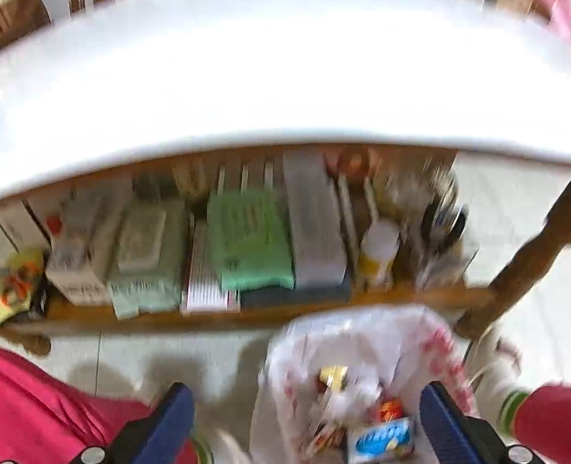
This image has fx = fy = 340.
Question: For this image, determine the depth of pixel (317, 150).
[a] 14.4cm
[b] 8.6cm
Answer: a

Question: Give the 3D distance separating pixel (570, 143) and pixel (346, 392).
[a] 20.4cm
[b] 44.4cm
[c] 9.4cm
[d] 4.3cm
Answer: b

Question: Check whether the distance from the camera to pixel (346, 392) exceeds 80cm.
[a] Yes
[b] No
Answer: b

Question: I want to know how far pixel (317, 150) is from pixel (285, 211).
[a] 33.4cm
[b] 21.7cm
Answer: a

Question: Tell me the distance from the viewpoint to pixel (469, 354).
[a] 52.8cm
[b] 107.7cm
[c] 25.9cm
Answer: a

